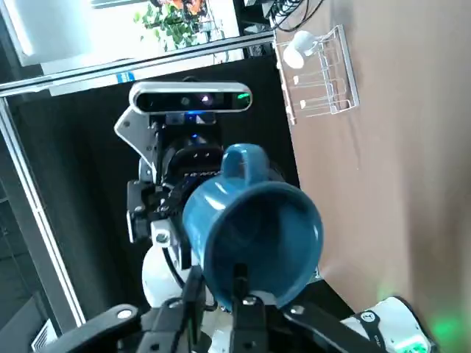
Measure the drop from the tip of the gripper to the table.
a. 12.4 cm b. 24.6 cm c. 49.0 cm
c. 49.0 cm
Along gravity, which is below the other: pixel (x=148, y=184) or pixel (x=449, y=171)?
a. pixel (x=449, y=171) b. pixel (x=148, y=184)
a. pixel (x=449, y=171)
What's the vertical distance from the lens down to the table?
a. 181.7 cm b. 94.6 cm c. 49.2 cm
c. 49.2 cm
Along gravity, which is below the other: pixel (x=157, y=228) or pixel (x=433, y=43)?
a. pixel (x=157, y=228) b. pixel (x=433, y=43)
b. pixel (x=433, y=43)
